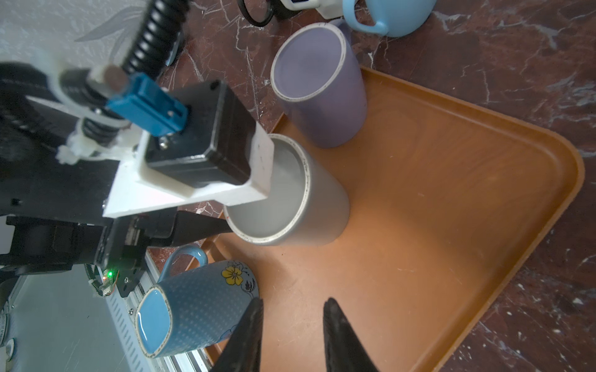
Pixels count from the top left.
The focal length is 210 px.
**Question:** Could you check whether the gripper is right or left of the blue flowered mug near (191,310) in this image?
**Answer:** right

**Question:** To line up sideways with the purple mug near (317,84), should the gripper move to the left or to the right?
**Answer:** right

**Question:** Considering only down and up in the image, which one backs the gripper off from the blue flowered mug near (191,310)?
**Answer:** up

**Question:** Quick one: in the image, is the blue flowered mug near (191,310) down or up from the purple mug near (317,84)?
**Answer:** down

